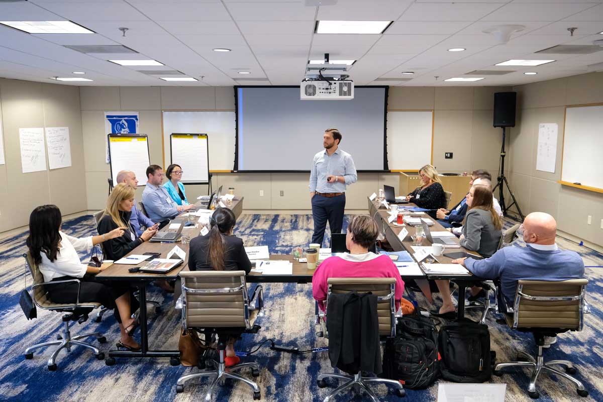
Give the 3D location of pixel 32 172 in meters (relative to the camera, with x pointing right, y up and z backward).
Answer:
(-4.84, 0.51, -8.45)

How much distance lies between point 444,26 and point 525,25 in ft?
2.15

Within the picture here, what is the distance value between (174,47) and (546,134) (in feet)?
21.6

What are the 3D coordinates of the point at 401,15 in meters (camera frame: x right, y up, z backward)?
(0.75, 1.40, -3.54)

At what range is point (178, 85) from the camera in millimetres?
9477

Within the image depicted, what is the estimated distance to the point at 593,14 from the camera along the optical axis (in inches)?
135

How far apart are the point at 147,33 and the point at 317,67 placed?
98.5 inches

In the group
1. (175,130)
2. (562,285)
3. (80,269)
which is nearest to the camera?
(562,285)

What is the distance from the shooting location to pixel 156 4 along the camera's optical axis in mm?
3193

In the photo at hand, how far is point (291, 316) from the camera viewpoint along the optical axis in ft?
14.8

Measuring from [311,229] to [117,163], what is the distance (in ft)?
12.2

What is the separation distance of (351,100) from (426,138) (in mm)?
1801

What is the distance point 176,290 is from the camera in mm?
4051

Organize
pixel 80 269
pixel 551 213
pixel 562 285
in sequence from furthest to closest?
pixel 551 213
pixel 80 269
pixel 562 285

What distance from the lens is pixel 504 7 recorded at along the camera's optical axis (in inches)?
129

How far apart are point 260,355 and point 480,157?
7659mm

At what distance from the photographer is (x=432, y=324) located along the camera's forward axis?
3.45 meters

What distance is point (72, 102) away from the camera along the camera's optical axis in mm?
9578

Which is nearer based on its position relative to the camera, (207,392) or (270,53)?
(207,392)

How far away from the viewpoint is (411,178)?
30.9 feet

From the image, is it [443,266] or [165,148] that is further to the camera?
[165,148]

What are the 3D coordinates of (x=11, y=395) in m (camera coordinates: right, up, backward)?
(-1.96, -1.32, -3.17)

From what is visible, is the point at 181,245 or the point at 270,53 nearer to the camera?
the point at 181,245
